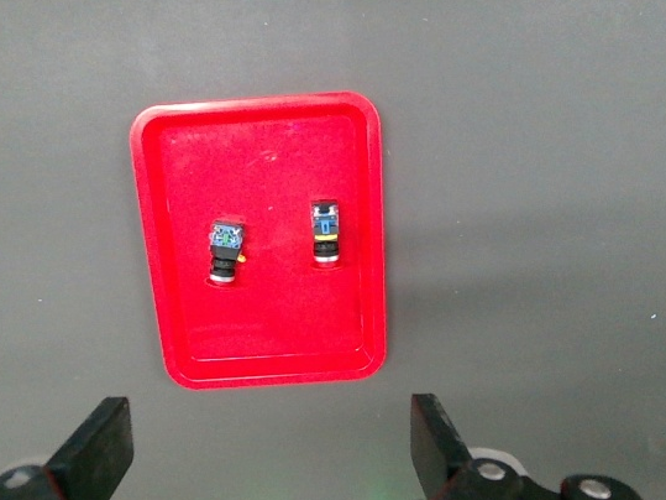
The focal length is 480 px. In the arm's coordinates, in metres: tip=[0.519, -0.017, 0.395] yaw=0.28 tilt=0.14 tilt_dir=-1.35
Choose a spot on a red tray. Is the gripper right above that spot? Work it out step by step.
Red tray: pixel (274, 154)
Where the gripper would land: (296, 221)
Offset right in the picture ≈ -0.022 m
Offset up in the picture ≈ 0.077 m
Picture right, in the arm's axes = (cos(yaw), sin(yaw)) = (cos(0.28), sin(0.28)) = (0.961, 0.276)
Picture up, in the arm's axes = (-sin(yaw), cos(yaw)) = (-0.276, 0.961)
Move = offset right · picture right + offset up · picture up = -0.022 · (0.961, 0.276) + 0.077 · (-0.276, 0.961) = (-0.042, 0.068) m
New position = tip + move = (0.519, -0.017) + (-0.042, 0.068) = (0.477, 0.051) m
Distance to move = √((-0.042)² + 0.068²) = 0.080 m
Lined up (within 0.02 m)? 0.080 ≥ 0.02, so no
